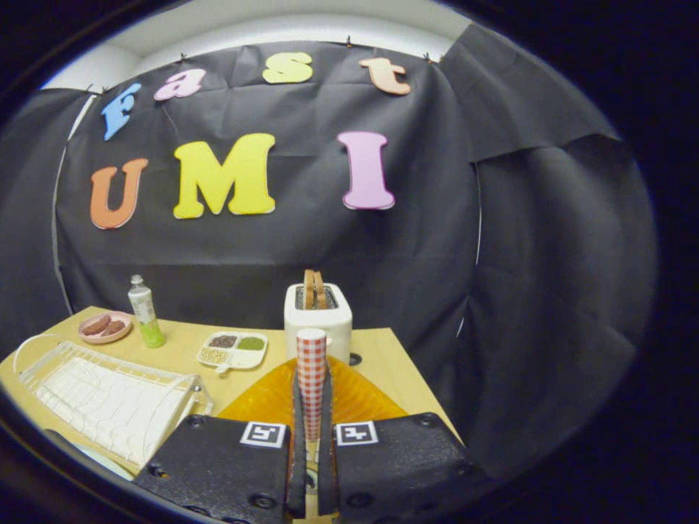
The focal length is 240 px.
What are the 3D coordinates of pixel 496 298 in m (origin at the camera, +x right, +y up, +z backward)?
(0.479, -0.127, -0.632)

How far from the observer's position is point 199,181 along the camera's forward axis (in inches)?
23.09

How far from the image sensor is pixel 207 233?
62.6 centimetres

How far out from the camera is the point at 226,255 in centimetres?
64.9

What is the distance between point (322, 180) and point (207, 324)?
66.2 centimetres

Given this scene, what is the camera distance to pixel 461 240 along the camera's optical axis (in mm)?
753

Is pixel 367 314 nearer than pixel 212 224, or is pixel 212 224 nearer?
pixel 212 224

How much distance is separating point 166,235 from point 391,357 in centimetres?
78.7

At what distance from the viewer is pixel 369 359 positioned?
496 mm

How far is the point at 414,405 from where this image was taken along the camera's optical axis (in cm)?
32.8

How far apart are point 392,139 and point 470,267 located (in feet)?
1.863

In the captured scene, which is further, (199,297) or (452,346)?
(452,346)

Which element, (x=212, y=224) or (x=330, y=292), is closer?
(x=330, y=292)

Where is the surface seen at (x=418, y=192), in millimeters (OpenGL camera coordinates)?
(233, 261, -722)

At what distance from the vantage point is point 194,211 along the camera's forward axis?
23.67 inches

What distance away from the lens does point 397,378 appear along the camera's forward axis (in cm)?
41.7

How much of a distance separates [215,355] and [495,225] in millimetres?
896

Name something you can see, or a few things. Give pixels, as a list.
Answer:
- spoon (311, 367)
